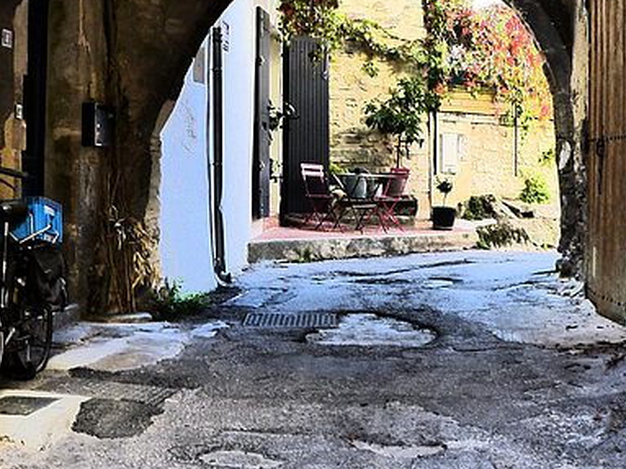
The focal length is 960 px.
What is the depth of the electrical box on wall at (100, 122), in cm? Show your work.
Endpoints: (98, 102), (98, 149)
True size ≈ 30.5 cm
Size in pixels = 149 - 102 = 47 px
Distance = focal length * true size / size in pixels = 960 * 30.5 / 47 = 623.0 cm
